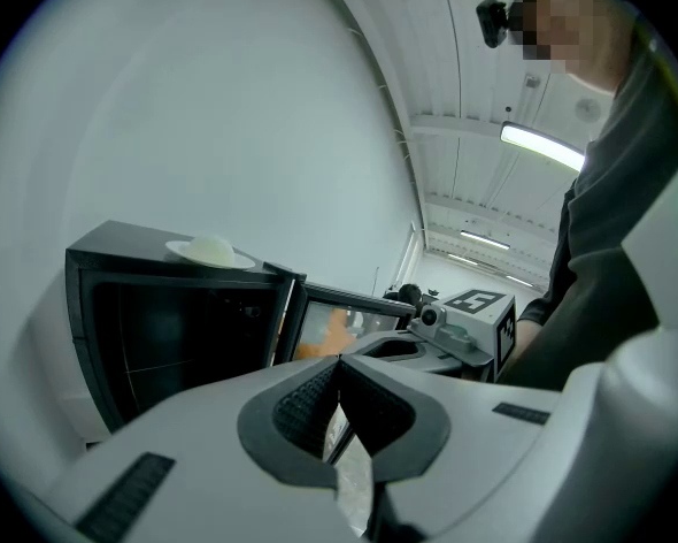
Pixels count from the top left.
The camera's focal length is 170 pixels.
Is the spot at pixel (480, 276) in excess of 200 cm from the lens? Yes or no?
yes
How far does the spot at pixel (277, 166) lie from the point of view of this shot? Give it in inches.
about 30.7 in
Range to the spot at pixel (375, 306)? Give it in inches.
about 17.8 in
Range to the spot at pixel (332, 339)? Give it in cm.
about 44.8 cm
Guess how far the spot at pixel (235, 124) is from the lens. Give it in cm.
about 52.2 cm
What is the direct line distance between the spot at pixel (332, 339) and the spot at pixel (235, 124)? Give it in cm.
about 89.8 cm
